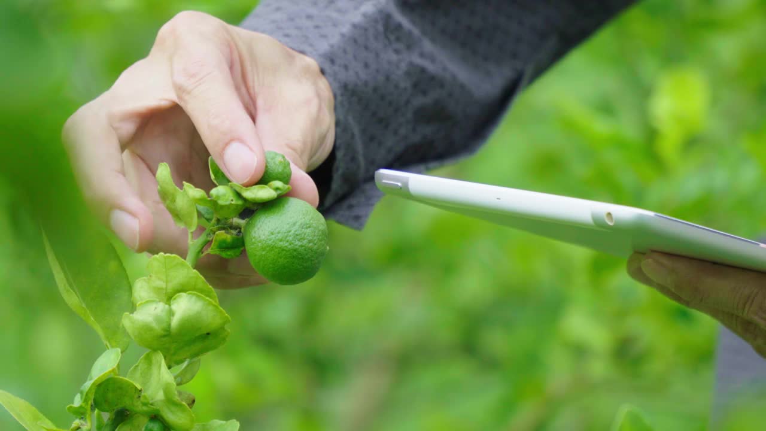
Q1. What's the actual width across the green lime at (286,240), in cm? A rough figure will do. Number only.
A1. 3

Q2. distance camera the green lime at (286,240)
Answer in cm. A rough figure will do. Number only.
A2. 46

Q3. Can you tell how far the green leaf at (96,292) is from the camera, in cm? A rough figure will do. Number only.
A3. 43

